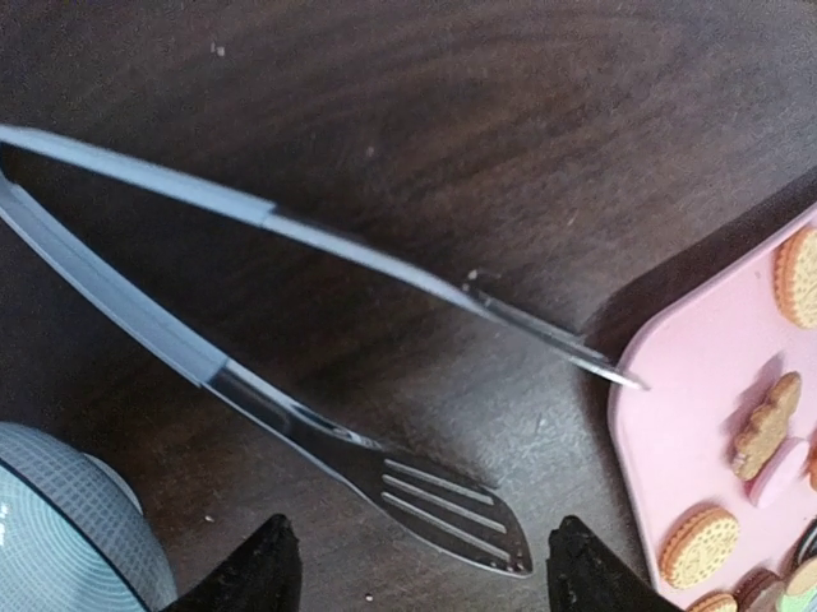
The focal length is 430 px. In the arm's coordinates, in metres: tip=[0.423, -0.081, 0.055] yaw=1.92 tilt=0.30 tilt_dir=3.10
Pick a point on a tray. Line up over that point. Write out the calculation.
Tray: pixel (710, 356)
Going straight down, the gripper lands at: (408, 457)
Gap right in the picture ≈ 0.124 m
Gap up in the picture ≈ 0.030 m
Picture right, in the arm's axes = (cos(yaw), sin(yaw)) = (cos(1.92), sin(1.92)) = (-0.342, 0.940)
Picture up, in the arm's axes = (-sin(yaw), cos(yaw)) = (-0.940, -0.342)
Move = gap right * picture right + gap up * picture up = 0.124 * (-0.342, 0.940) + 0.030 * (-0.940, -0.342) = (-0.071, 0.106) m
New position = tip + move = (0.423, -0.081) + (-0.071, 0.106) = (0.352, 0.025) m
Length of the move = sqrt((-0.071)^2 + 0.106^2) = 0.128 m
Lined up to begin with (within 0.02 m)? 0.128 >= 0.02, so no
